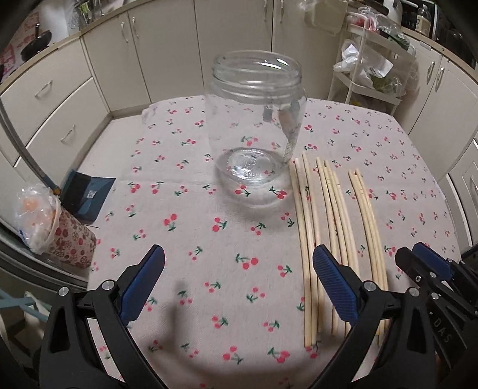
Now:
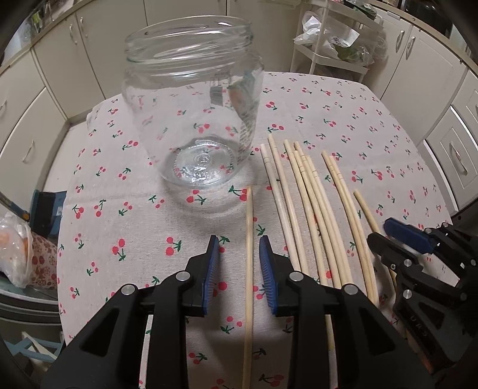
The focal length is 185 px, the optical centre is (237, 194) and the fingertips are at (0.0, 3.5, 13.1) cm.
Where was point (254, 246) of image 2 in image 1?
[284, 234]
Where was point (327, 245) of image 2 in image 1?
[342, 244]
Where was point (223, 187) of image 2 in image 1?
[265, 186]
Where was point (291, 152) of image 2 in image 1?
[321, 167]
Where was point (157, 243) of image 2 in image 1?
[206, 221]
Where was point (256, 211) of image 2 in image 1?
[288, 208]
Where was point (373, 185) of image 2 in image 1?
[386, 203]
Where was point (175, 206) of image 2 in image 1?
[225, 195]
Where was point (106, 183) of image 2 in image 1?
[164, 169]
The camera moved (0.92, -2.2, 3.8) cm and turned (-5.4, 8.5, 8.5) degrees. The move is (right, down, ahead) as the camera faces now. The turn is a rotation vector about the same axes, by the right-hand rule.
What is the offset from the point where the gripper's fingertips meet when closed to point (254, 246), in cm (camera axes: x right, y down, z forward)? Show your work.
Same point in image 1: (284, 234)
Lens distortion: small
Corrected for the turn = (284, 234) rotated by (5.4, -8.5, -8.5) degrees = (259, 210)
Disparity in y = 210 - 246 = -36 px
Pixels from centre = 210 - 194 = 16 px
Depth = (focal length · move down - pixels from centre · move ahead) / disparity = (185 · (-2.2) - 16 · 3.8) / (-36) = (-407 - 60.8) / (-36) = -467.8 / (-36) = 13.0 cm
Right of the camera = (x - centre x) · depth / focal length = (254 - 237) · 13.0 / 185 = 1.2 cm
Down from the camera = (y - centre y) · depth / focal length = (246 - 194) · 13.0 / 185 = 3.7 cm
From the fingertips = (right, down, depth) - fingertips = (1.2, 3.7, 13.0) - (0.0, 3.5, 13.1) = (1.2, 0.2, -0.1) cm
Would the fingertips close on that exact spot? yes
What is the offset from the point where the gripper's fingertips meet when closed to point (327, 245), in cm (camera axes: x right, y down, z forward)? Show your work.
Same point in image 1: (342, 244)
Lens distortion: noticeable, but triangulation still works here
Corrected for the turn = (342, 244) rotated by (5.4, -8.5, -8.5) degrees = (311, 210)
Disparity in y = 210 - 245 = -35 px
Pixels from centre = 210 - 194 = 16 px
Depth = (focal length · move down - pixels from centre · move ahead) / disparity = (185 · (-2.2) - 16 · 3.8) / (-35) = (-407 - 60.8) / (-35) = -467.8 / (-35) = 13.4 cm
Right of the camera ≈ 7.4 cm
Down from the camera ≈ 4.2 cm
From the fingertips = (right, down, depth) - fingertips = (7.4, 4.2, 13.4) - (0.0, 3.5, 13.1) = (7.4, 0.7, 0.3) cm
Would the fingertips close on that exact spot? no
